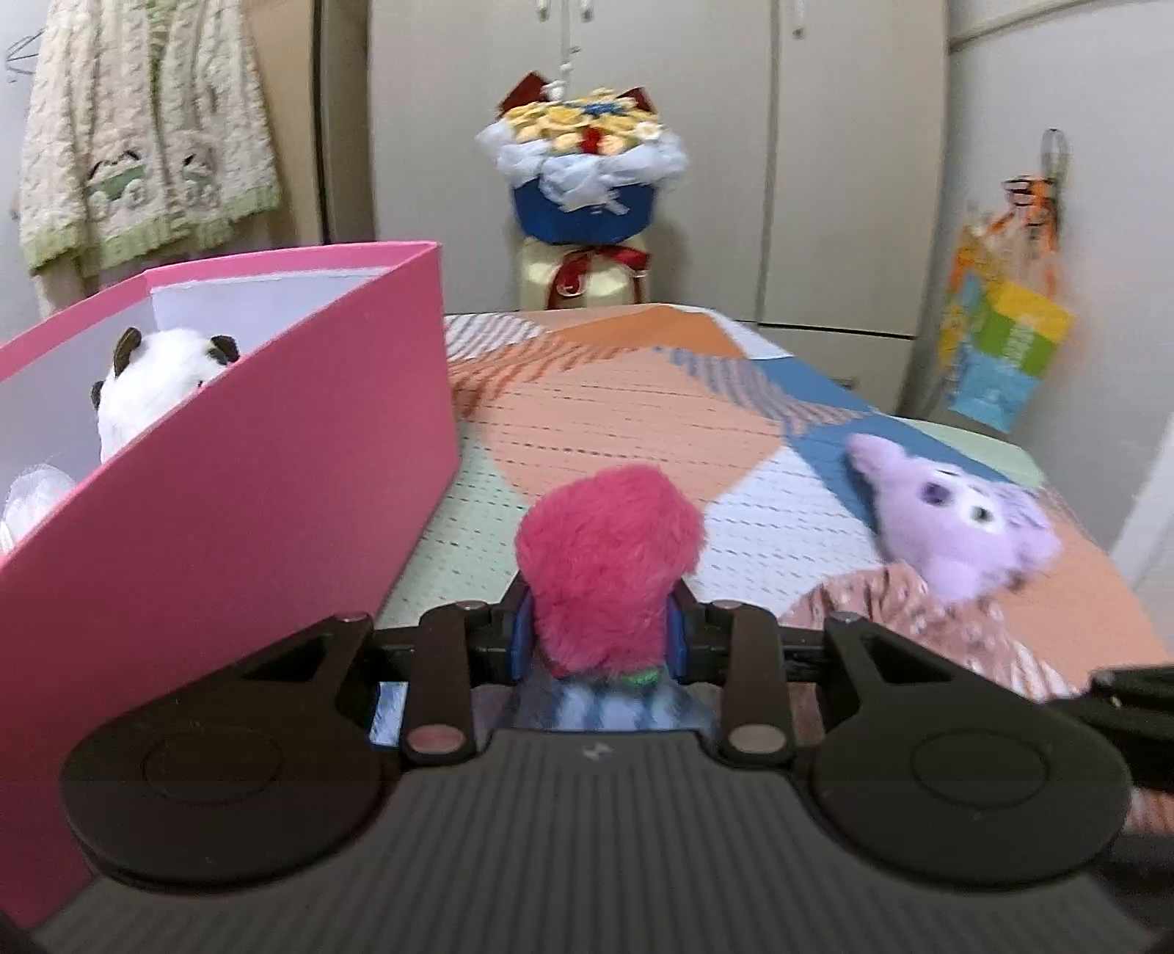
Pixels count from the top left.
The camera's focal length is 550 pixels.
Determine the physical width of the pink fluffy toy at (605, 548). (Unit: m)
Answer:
About 0.041 meters.
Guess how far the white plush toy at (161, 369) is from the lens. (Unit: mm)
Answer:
About 151 millimeters.
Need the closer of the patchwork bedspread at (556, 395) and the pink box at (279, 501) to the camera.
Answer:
The pink box.
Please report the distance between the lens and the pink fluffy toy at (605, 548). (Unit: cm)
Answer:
About 12.8 centimeters.
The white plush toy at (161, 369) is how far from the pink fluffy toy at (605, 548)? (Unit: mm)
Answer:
About 169 millimeters.
